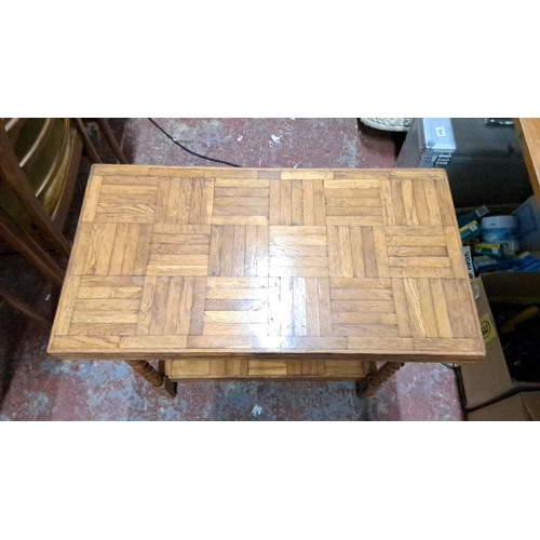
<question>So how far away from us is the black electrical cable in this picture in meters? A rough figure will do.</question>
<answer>1.8</answer>
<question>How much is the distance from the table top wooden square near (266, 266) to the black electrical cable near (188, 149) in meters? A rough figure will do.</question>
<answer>0.8</answer>
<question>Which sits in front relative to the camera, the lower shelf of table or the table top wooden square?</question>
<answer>table top wooden square</answer>
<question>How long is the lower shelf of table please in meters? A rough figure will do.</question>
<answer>0.5</answer>
